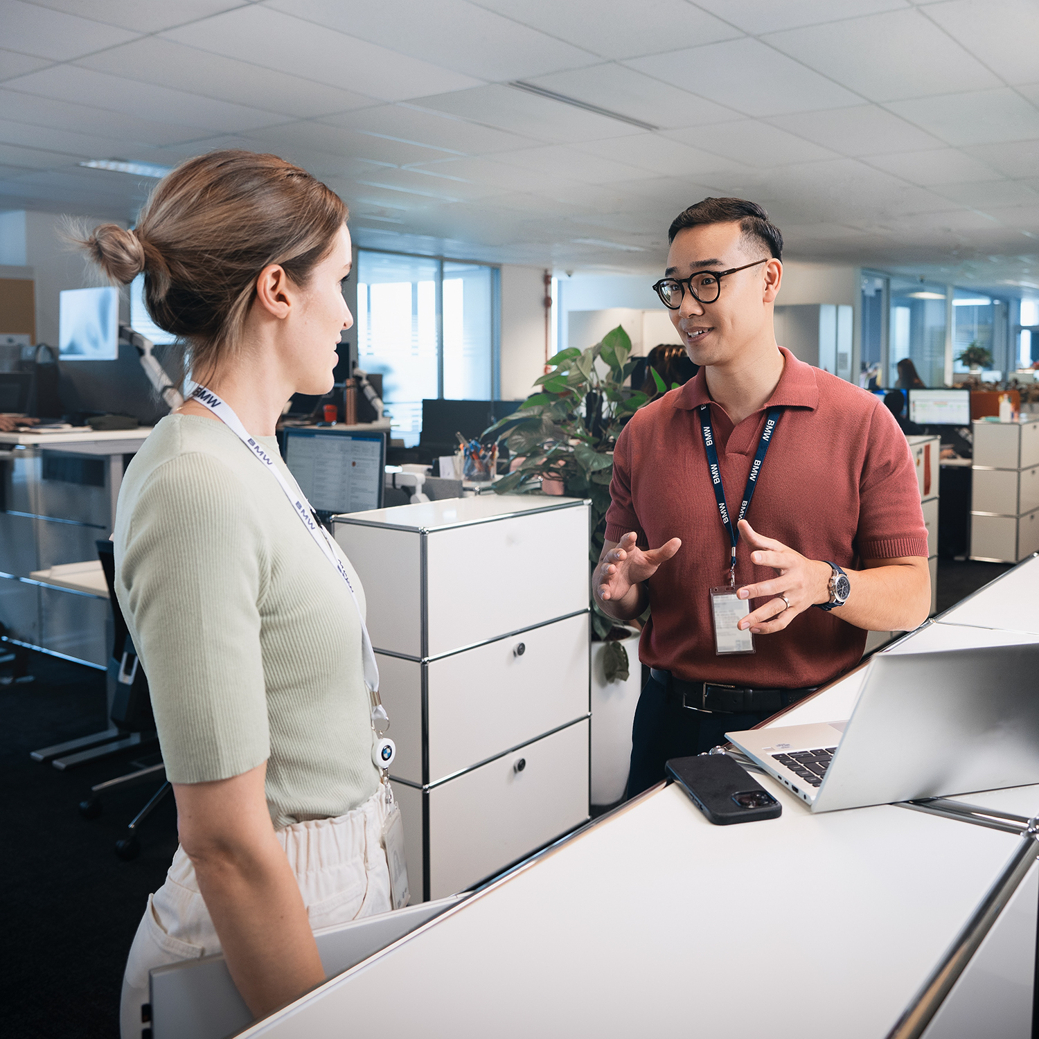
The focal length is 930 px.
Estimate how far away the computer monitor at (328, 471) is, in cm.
288.3
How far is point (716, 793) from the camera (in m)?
1.095
